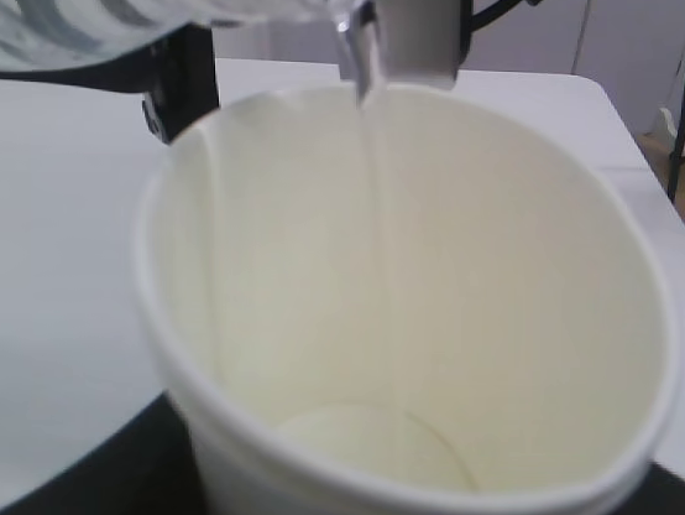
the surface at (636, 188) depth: 35.9 centimeters
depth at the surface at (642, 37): 144.3 centimeters
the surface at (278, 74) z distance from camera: 53.2 centimeters
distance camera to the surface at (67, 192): 36.2 centimeters
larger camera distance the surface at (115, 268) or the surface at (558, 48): the surface at (558, 48)
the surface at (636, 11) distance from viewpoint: 140.4 centimeters
